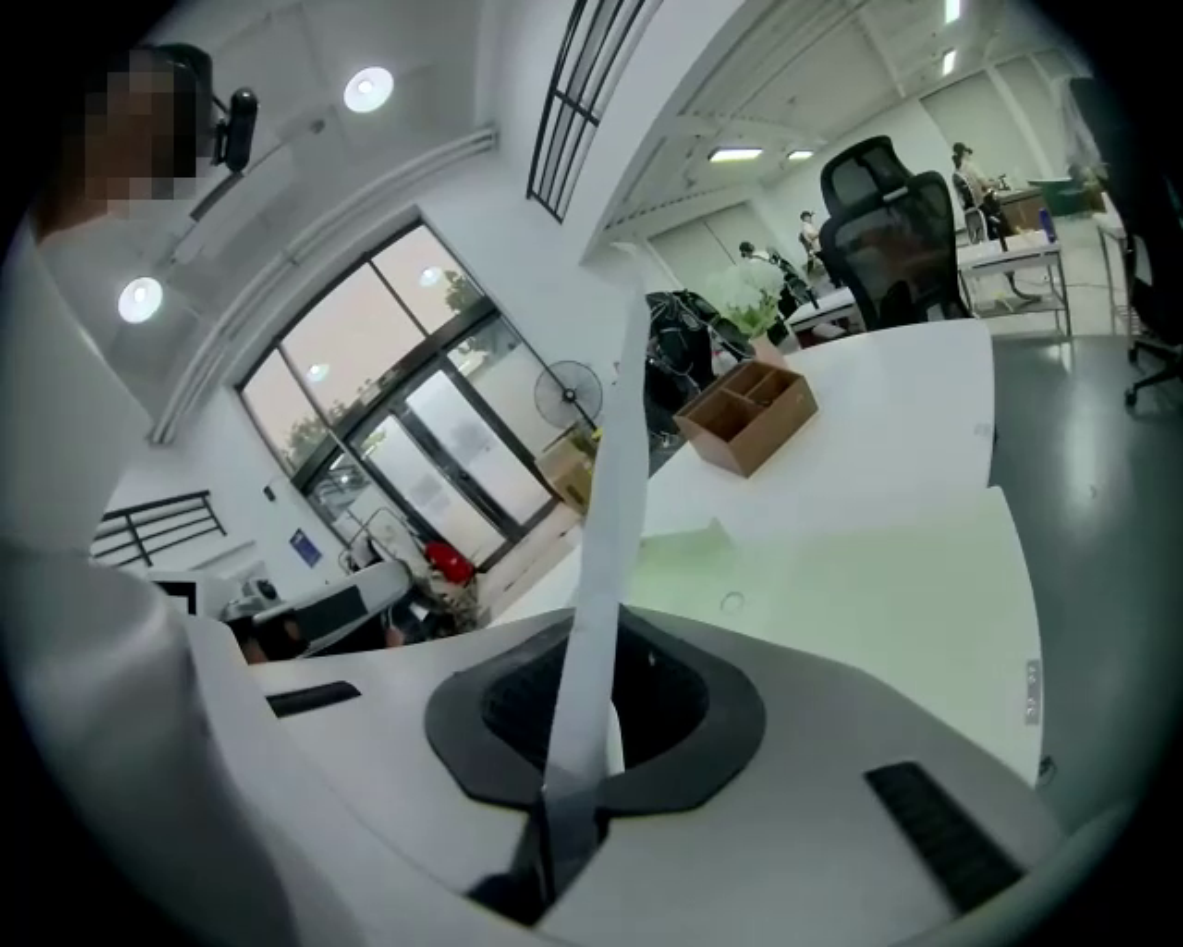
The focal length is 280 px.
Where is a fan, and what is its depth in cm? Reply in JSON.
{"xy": [568, 393], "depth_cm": 296.1}
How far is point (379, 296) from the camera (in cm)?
265.6
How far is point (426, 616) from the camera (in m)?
1.979
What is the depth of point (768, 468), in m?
0.403
